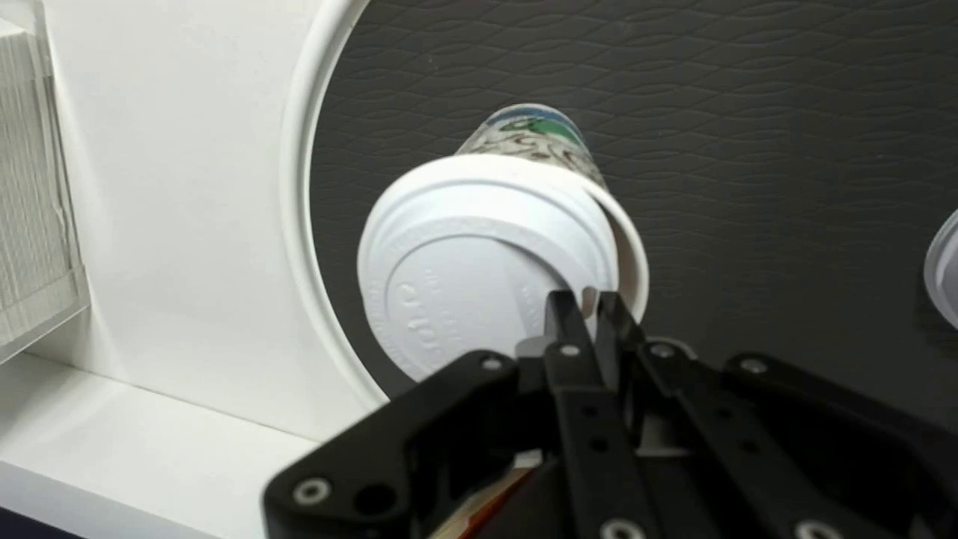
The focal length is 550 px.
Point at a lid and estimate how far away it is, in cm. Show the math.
Location: (483, 236)
Edges: (360, 288), (608, 220)
Size in pixels = √((608 - 360)² + (288 - 220)²) = 257 px
Physical size ≈ 8.2 cm
Distance = focal length × physical size / size in pixels = 550 × 8.2 / 257 = 17.5 cm
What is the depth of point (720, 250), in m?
0.278
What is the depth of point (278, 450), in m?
0.477
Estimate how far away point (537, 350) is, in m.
0.142
